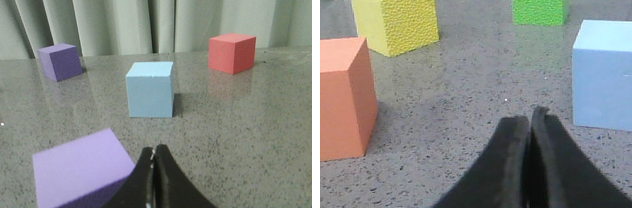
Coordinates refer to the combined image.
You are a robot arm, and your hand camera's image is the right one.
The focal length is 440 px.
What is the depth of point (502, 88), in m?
0.371
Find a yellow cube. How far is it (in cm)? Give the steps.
Position in the image: (395, 16)
Opposite edges: (357, 26), (435, 10)
Span in pixels = √((435 − 357)² + (26 − 10)²) = 80 px
Actual span ≈ 8.4 cm
Distance from the camera = focal length × actual span / span in pixels = 440 × 8.4 / 80 = 46.2 cm
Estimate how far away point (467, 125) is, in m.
0.318
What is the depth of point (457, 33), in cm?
51.0
